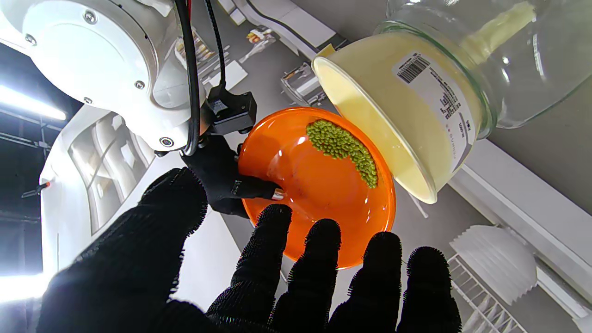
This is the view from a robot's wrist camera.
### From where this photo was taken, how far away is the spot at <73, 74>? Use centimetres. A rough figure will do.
16 cm

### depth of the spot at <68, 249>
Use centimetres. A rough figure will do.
69 cm

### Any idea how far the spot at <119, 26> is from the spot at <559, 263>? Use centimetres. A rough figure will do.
56 cm

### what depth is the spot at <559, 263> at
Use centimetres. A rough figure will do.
35 cm

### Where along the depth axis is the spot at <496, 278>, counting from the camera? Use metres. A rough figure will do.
0.36 m

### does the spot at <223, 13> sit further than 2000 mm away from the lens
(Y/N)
N

